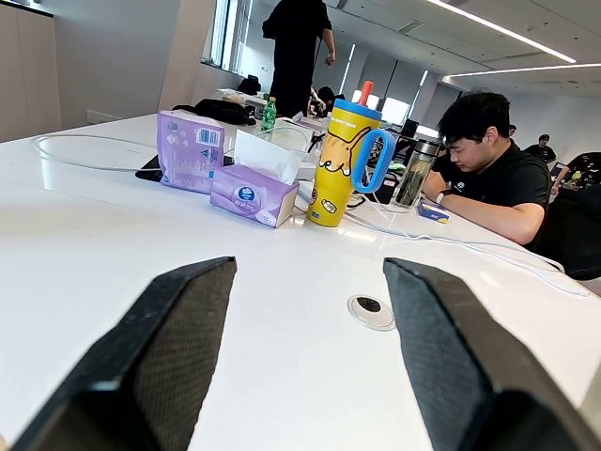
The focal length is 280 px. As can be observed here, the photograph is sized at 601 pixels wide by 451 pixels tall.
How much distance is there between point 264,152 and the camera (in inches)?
18.21

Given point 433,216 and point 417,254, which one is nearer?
point 417,254

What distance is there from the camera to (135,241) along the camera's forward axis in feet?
1.080

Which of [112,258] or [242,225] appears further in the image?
[242,225]

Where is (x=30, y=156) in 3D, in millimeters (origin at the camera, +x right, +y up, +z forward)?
(-441, 143, 451)

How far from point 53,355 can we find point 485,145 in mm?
1180

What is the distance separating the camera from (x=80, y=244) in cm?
30.0

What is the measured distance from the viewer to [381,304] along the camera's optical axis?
0.345 m

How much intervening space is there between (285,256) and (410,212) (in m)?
0.518

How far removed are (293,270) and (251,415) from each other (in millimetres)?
195

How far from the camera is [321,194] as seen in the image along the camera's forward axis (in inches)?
20.05

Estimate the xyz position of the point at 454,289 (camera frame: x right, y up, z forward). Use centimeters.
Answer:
(3.6, -1.1, 6.9)

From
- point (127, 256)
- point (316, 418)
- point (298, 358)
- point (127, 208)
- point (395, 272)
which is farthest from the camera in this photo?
point (127, 208)

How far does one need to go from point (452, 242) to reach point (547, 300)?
199 mm

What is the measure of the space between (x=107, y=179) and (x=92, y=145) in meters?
0.197

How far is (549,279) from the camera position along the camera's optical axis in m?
0.594

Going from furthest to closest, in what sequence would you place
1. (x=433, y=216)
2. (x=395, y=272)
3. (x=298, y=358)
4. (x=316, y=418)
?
(x=433, y=216) > (x=298, y=358) > (x=316, y=418) > (x=395, y=272)

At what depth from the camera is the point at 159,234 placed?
0.356 meters

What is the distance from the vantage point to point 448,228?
740 millimetres

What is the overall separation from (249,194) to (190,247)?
0.448 feet

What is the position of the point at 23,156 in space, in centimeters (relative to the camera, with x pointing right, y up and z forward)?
(-44.5, 14.1, 44.4)

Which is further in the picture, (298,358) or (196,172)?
(196,172)

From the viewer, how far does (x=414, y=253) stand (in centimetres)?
52.8
